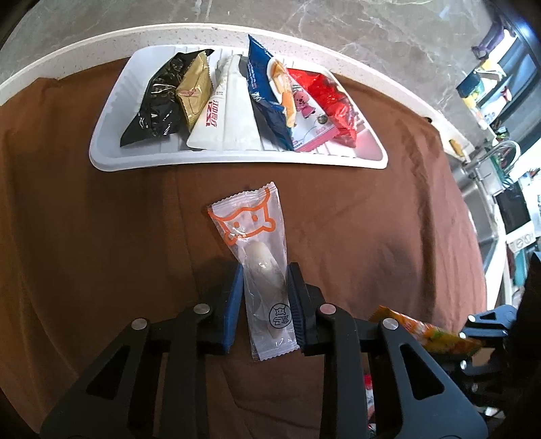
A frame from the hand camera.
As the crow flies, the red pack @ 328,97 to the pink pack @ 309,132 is 5 cm.
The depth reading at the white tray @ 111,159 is 10 cm.
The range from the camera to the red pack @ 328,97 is 18 cm.
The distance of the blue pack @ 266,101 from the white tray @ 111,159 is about 13 cm.
